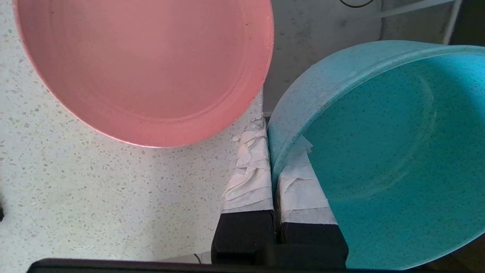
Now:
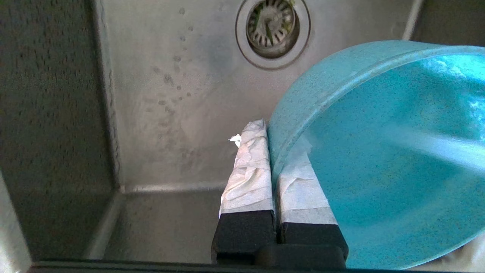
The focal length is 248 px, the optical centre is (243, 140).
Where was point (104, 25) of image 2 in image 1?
out of view
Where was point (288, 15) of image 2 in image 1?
out of view
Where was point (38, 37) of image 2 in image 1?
out of view
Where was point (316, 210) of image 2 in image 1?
on the gripper
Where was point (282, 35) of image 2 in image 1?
out of view
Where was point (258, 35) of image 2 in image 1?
out of view
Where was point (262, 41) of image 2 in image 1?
out of view
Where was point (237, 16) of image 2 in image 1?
out of view
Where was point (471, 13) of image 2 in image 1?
out of view
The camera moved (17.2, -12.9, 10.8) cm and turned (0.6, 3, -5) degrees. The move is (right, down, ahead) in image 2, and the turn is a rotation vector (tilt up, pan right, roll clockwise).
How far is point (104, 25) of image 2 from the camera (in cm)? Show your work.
Same point in image 1: out of view, so can't triangulate
Depth by eye ≈ 30.0 cm
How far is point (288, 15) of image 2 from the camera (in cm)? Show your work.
Same point in image 1: out of view, so can't triangulate
Depth by eye ≈ 35.5 cm
